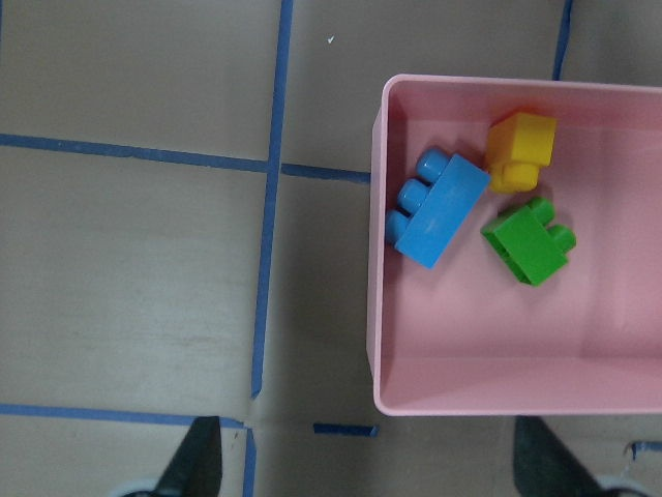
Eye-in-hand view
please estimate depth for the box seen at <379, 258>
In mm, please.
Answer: Around 339 millimeters
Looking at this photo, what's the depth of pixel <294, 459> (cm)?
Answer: Around 45.0 centimeters
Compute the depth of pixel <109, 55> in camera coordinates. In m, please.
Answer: Around 0.403 meters
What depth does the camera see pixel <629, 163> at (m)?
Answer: Around 0.440 meters
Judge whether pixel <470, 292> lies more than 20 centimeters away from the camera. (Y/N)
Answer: Y
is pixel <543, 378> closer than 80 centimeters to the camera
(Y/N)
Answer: Y
